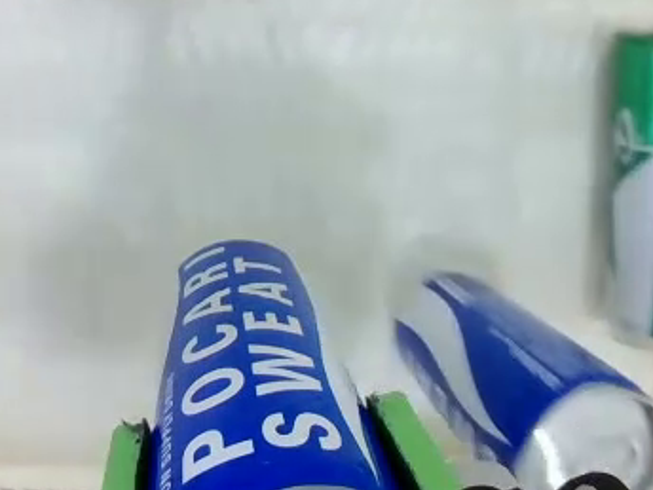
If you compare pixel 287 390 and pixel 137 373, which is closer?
pixel 287 390

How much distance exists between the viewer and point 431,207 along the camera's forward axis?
0.29 meters

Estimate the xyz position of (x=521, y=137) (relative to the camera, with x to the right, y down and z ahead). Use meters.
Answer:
(0.086, -0.047, 0.291)

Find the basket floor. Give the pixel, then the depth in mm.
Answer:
[67,141], 267 mm

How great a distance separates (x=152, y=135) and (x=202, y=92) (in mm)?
27

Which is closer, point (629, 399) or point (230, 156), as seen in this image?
point (629, 399)

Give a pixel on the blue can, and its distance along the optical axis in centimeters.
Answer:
[264, 409], 11.7 centimeters

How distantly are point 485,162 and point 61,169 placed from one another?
0.591ft

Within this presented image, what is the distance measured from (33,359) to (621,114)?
28.0 cm

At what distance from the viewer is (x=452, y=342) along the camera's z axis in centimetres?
24.6

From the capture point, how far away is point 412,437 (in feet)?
0.41

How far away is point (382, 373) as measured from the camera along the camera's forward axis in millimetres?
303

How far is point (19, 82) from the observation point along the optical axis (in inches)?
10.22

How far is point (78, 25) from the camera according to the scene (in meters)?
0.26

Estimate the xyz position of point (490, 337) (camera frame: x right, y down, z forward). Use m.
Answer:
(0.057, 0.031, 0.229)

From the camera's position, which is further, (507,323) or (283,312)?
(507,323)

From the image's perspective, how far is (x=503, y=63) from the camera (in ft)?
0.93

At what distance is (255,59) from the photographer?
271 mm

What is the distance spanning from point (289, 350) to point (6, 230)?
0.611ft
